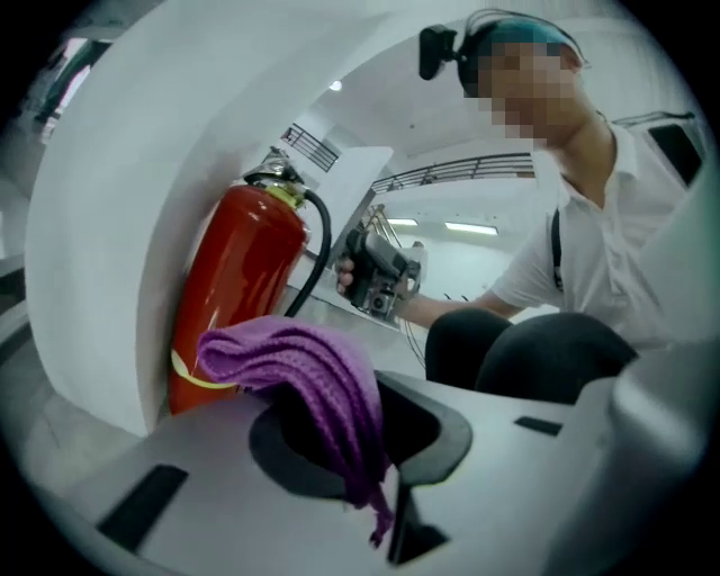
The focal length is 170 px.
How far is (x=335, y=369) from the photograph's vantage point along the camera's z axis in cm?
8.1

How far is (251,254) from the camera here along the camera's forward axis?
164 millimetres

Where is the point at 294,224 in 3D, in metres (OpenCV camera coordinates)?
(-0.075, -0.074, 0.184)

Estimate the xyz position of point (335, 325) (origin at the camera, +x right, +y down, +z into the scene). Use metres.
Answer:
(-0.053, 0.089, 0.391)

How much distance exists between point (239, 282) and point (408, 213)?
4.701 metres

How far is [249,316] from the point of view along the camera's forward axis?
0.606ft

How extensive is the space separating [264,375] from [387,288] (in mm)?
211

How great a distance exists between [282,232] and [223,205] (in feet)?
0.240

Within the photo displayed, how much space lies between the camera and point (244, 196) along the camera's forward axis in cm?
14.7

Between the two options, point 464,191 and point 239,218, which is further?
point 464,191

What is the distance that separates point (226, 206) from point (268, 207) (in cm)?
4.5

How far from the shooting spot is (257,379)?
7.7 centimetres

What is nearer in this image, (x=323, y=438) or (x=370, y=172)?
(x=323, y=438)

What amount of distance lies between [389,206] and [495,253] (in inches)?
110.33

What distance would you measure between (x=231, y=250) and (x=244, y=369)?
0.433 feet

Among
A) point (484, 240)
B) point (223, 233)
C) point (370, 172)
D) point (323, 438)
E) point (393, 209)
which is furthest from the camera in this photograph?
point (393, 209)

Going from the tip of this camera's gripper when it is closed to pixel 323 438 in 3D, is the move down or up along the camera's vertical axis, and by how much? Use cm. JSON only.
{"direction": "down", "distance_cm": 2.2}

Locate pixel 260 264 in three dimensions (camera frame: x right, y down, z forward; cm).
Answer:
(-11.0, -2.6, 17.4)

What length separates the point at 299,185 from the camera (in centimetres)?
19.2

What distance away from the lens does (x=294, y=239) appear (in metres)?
0.189

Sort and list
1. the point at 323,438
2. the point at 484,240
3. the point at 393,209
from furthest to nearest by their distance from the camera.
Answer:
the point at 393,209 → the point at 484,240 → the point at 323,438

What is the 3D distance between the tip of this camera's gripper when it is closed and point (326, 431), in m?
0.051

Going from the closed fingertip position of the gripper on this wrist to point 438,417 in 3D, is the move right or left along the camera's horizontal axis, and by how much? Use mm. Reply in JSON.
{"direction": "right", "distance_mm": 23}

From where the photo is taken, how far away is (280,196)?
0.181 metres

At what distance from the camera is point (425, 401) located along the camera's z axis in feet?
0.207

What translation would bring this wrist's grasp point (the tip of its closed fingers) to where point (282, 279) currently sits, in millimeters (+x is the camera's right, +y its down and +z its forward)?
(-104, -64, 95)

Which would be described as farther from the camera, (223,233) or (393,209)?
(393,209)
